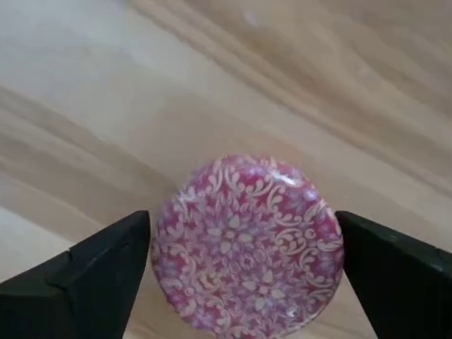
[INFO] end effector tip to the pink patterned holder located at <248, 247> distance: 16 mm
